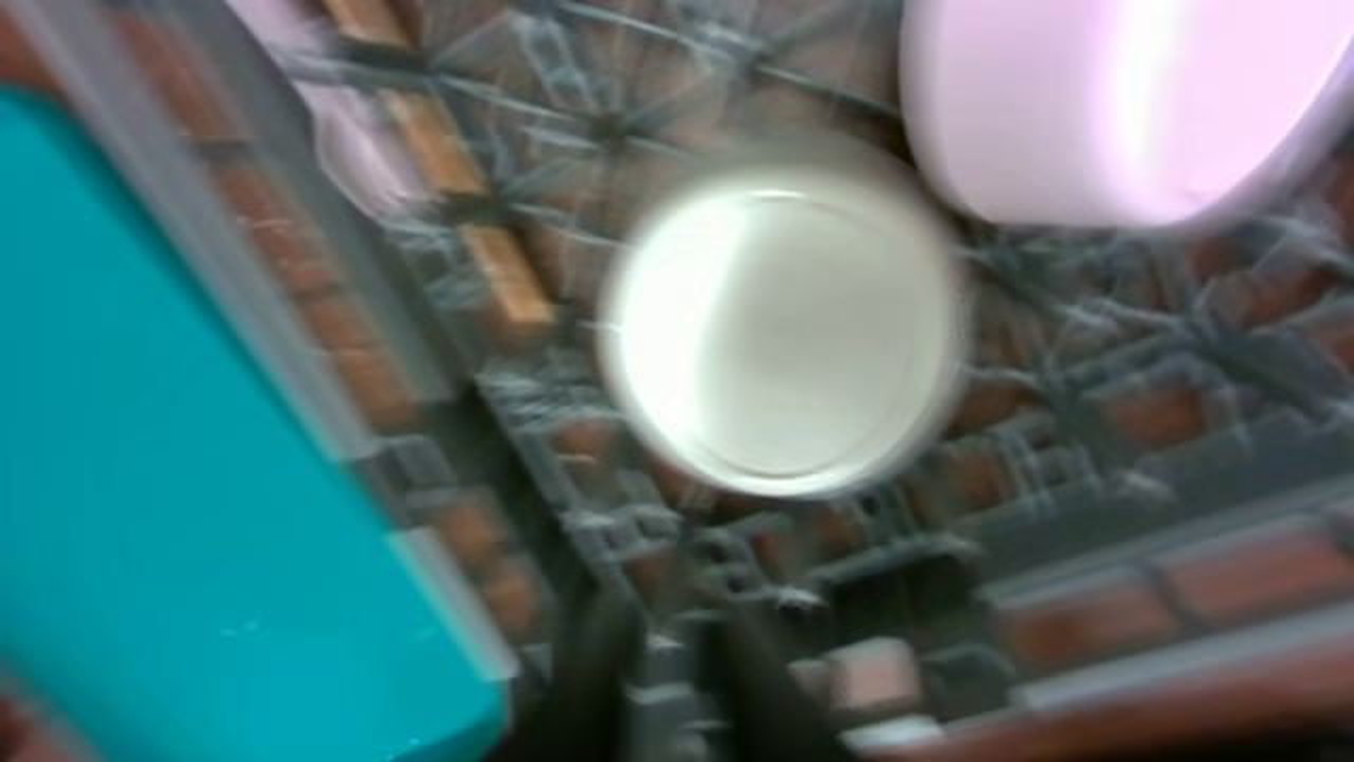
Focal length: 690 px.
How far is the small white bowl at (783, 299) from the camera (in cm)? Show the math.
Physical span ≈ 9.9 cm
Edges: (748, 153), (814, 495)
Span in the image = sqrt((814 - 748)^2 + (495 - 153)^2) = 348 px
Depth = focal length * physical span / span in the image = 690 * 9.9 / 348 = 19.6 cm
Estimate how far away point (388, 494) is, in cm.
22.7
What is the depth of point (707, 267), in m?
0.186
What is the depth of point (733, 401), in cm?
19.8
